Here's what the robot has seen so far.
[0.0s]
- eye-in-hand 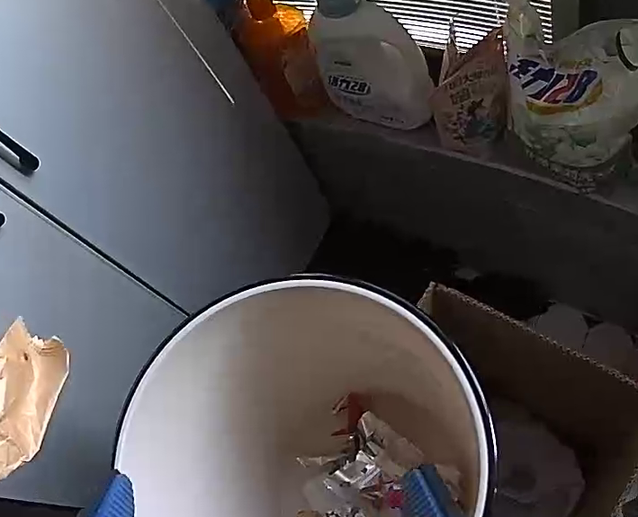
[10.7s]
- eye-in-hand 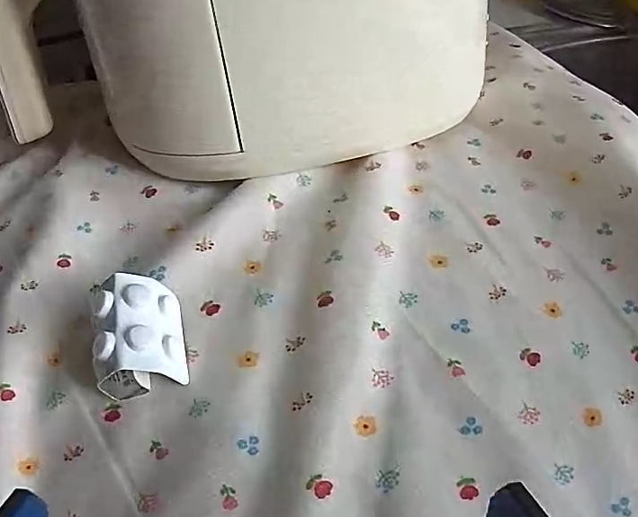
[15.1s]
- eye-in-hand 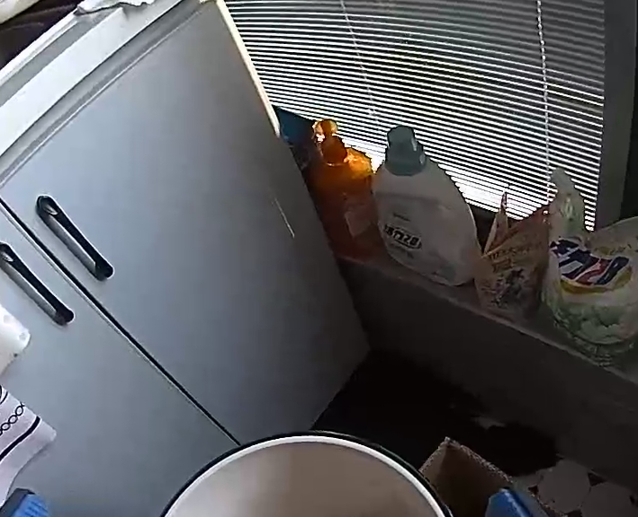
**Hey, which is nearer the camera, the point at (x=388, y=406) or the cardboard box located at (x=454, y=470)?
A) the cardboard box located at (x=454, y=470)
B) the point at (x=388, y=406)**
A

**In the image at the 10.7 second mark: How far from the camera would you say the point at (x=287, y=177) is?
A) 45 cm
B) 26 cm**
B

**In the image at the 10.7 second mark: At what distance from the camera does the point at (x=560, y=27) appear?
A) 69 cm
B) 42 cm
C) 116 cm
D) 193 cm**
B

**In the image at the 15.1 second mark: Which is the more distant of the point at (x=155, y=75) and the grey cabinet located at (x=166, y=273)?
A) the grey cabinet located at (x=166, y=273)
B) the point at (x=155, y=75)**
A

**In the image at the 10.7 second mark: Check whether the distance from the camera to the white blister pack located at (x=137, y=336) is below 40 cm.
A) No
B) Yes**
B

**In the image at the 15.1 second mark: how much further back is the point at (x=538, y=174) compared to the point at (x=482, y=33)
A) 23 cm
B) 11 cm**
B

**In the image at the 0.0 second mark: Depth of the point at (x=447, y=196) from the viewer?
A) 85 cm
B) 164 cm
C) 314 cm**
A

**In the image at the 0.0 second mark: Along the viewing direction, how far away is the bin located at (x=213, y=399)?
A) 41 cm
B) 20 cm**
A

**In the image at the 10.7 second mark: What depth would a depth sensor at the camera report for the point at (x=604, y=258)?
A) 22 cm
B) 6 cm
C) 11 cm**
A

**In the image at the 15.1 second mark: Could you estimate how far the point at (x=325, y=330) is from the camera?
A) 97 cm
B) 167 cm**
A

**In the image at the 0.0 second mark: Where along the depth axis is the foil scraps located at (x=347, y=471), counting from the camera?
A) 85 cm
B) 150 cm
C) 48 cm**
C

